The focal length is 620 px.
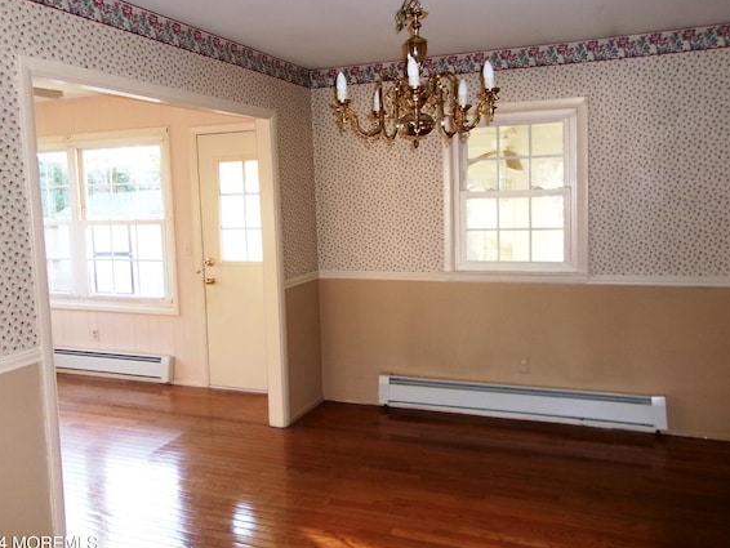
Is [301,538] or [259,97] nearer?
[301,538]

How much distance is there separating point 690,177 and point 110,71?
3.44 metres

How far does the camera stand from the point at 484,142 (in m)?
4.50

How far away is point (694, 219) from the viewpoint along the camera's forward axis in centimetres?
396

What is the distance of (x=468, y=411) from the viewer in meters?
4.57

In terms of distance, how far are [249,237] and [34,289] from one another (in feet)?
8.49

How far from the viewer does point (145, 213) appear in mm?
5518

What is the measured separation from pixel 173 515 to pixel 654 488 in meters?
2.58

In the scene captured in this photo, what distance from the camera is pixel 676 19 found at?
3554 mm

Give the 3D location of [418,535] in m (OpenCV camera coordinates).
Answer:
(0.26, 1.25, 2.99)

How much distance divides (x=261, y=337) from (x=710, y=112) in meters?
3.61

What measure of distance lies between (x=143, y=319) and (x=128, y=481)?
7.17ft

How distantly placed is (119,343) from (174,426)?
1.58 metres

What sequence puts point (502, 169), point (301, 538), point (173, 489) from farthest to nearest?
point (502, 169) → point (173, 489) → point (301, 538)

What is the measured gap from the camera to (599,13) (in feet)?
11.1

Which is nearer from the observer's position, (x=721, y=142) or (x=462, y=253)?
(x=721, y=142)

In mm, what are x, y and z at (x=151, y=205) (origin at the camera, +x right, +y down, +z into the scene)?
(-1883, -604, 5481)

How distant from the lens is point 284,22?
342 cm

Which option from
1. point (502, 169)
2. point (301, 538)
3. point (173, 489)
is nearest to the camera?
point (301, 538)

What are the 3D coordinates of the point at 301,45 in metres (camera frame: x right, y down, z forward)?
(-0.41, -1.45, 3.93)

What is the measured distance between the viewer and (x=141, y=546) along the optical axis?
2.98 metres

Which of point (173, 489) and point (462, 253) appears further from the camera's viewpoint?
point (462, 253)

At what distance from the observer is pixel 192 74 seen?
3.48m
